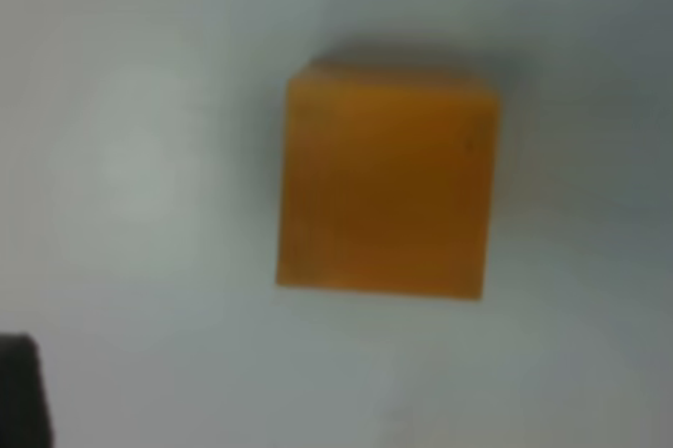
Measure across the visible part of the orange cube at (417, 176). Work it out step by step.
Physical size ~ 4.0 cm
Endpoints: (282, 167), (493, 182)
Apparent size = sqrt((493 - 282)**2 + (182 - 167)**2) = 212 px
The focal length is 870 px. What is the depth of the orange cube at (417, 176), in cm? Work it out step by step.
Distance = focal length * physical size / apparent size = 870 * 4.0 / 212 = 16.4 cm
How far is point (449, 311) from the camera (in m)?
0.220
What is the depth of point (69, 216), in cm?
22.0
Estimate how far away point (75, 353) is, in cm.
22.4
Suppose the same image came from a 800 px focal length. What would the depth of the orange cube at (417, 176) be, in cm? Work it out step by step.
Distance = focal length * physical size / apparent size = 800 * 4.0 / 212 = 15.1 cm
